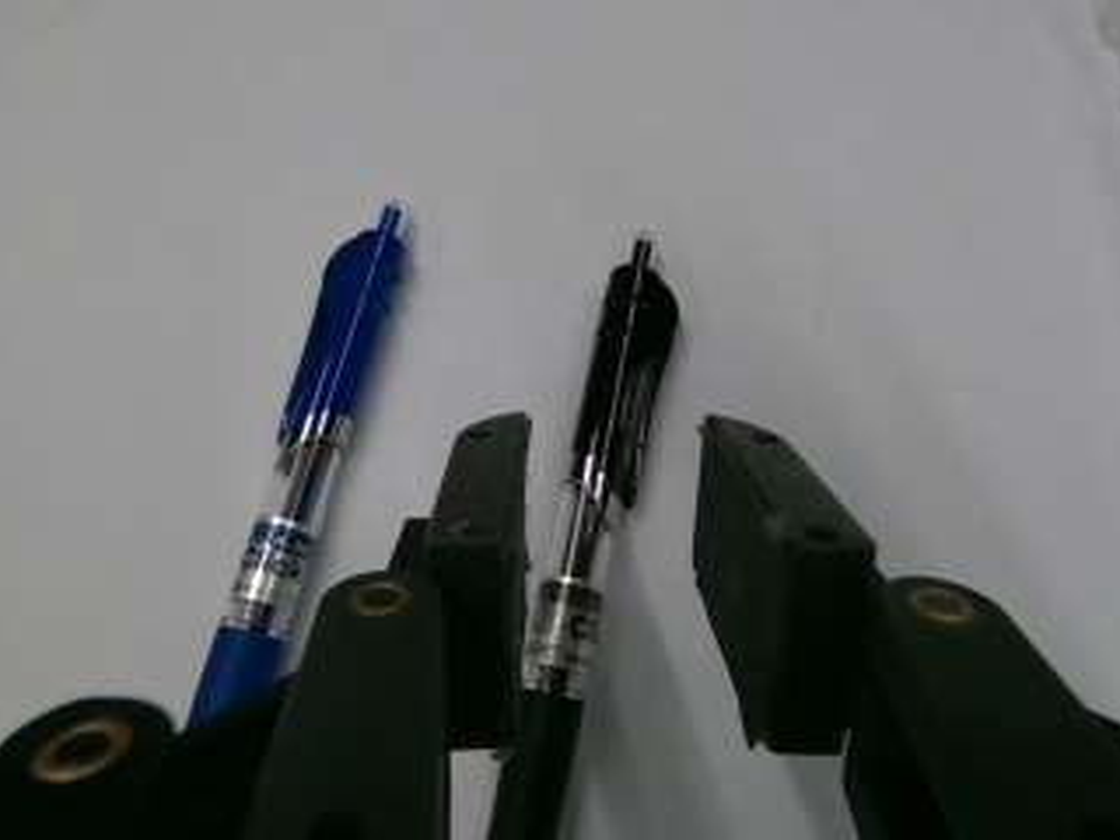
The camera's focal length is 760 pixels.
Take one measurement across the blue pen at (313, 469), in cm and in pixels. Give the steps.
Physical size: about 1.0 cm
Edge pixels: (279, 459), (332, 475)
Size in pixels = sqrt((332 - 279)^2 + (475 - 459)^2) = 55 px
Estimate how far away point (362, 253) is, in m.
0.163
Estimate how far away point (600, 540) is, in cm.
14.0
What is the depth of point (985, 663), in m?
0.061
